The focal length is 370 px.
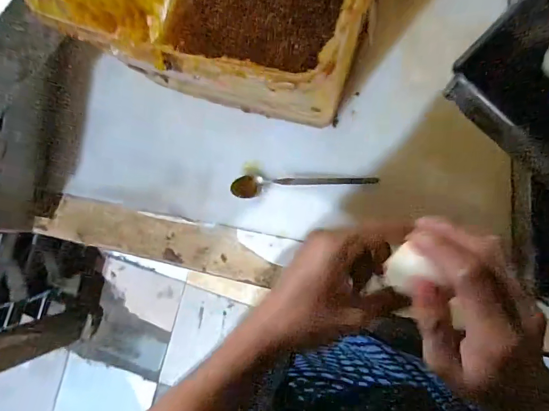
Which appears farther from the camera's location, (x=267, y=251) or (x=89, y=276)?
(x=89, y=276)

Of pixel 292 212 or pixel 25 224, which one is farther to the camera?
pixel 25 224

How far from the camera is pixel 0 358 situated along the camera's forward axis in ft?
4.683

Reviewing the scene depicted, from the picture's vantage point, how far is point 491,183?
16.56 inches

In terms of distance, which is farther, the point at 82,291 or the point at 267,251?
the point at 82,291

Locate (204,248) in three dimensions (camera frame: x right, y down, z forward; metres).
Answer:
(-0.093, 0.058, 0.505)

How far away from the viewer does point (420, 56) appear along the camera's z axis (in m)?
0.451

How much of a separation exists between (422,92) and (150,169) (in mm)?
373

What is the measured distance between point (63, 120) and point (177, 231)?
8.85 inches

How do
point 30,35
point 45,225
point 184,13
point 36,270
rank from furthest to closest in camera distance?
point 36,270 → point 45,225 → point 184,13 → point 30,35

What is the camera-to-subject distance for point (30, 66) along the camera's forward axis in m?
0.466

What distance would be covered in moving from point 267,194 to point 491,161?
272mm

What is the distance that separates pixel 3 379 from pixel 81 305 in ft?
1.318

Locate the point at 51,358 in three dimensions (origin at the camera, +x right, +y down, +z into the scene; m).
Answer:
(-0.916, 0.630, 1.595)

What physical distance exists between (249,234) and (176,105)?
0.193m

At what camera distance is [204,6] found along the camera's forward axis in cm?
48.8

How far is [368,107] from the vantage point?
457 mm

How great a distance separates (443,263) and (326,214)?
247 mm

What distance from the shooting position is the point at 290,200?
0.475m

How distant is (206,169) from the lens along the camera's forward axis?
49.7 centimetres

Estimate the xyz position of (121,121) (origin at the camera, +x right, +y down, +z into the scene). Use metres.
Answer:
(-0.208, -0.115, 0.522)

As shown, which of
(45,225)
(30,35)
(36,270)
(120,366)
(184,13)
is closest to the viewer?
(30,35)

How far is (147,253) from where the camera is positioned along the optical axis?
0.516 meters
